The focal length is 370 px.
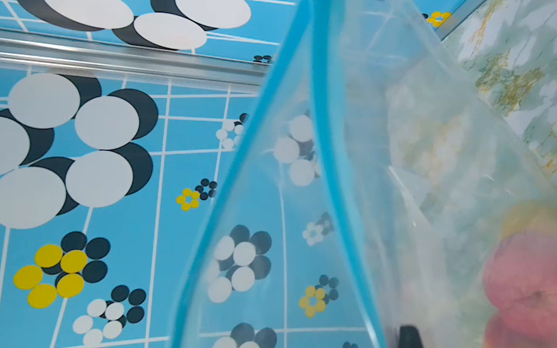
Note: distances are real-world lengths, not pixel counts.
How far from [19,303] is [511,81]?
659 millimetres

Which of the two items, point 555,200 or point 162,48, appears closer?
point 555,200

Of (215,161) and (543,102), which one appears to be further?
(215,161)

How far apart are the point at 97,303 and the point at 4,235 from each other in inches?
5.48

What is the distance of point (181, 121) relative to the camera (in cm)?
65.1

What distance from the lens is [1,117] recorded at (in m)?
0.622

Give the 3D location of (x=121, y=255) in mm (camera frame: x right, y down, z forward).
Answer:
(-210, 104, 616)

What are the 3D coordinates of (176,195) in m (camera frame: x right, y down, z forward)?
(-0.147, 0.027, 0.636)

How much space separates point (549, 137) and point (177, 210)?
53.1 cm

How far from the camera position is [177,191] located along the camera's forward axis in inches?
25.09

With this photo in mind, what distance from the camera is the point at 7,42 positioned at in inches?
23.93

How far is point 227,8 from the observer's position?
0.513 meters

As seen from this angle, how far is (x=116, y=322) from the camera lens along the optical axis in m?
0.603

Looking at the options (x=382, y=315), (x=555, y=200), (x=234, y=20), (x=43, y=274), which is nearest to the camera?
(x=382, y=315)

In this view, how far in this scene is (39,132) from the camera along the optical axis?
625mm

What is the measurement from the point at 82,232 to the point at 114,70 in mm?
223

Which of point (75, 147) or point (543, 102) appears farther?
point (75, 147)

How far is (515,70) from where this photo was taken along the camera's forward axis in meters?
0.322

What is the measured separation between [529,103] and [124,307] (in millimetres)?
586

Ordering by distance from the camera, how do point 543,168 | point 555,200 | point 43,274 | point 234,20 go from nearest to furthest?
1. point 555,200
2. point 543,168
3. point 234,20
4. point 43,274

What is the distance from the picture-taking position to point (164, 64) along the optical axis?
0.632m

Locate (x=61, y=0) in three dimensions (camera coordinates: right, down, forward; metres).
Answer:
(-0.257, -0.204, 0.531)

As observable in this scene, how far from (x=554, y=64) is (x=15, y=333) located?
69.9 centimetres
